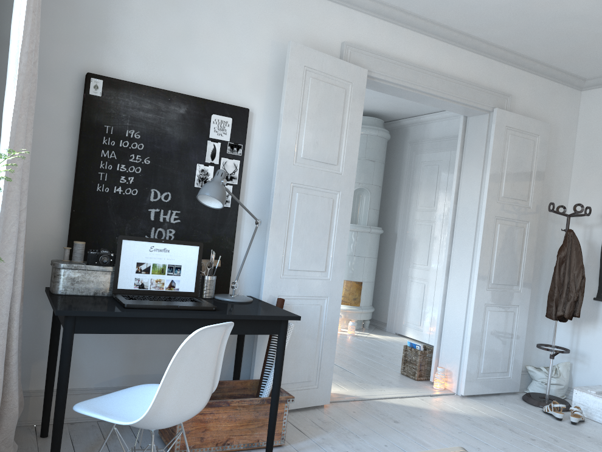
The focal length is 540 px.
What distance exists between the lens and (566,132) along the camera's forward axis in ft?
16.1

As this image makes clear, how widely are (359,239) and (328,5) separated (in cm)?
361

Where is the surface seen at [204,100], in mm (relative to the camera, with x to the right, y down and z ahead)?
(-575, -746, 3207)

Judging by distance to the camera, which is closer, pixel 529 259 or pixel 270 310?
pixel 270 310

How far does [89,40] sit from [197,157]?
0.85m

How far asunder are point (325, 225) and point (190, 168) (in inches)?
38.3

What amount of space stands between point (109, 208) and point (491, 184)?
2.95m

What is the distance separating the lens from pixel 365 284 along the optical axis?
270 inches

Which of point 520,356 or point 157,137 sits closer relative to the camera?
point 157,137

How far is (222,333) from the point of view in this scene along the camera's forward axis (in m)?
2.06

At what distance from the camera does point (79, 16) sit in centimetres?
291

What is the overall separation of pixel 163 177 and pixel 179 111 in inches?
15.5

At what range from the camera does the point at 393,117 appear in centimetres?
714

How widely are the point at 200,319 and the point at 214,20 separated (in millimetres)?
1827

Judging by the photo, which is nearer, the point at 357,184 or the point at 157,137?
the point at 157,137

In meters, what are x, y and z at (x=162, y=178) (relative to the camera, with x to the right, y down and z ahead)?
(-0.80, -0.27, 3.11)

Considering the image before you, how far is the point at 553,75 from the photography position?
15.4 feet

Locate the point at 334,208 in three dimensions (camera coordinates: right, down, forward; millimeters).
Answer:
(223, -114, 3639)

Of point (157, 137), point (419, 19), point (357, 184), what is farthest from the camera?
point (357, 184)

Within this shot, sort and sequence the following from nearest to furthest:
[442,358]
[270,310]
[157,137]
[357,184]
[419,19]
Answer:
[270,310], [157,137], [419,19], [442,358], [357,184]

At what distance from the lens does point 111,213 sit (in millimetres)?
2980

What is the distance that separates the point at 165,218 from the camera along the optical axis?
3126 mm

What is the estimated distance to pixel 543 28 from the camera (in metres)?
3.88
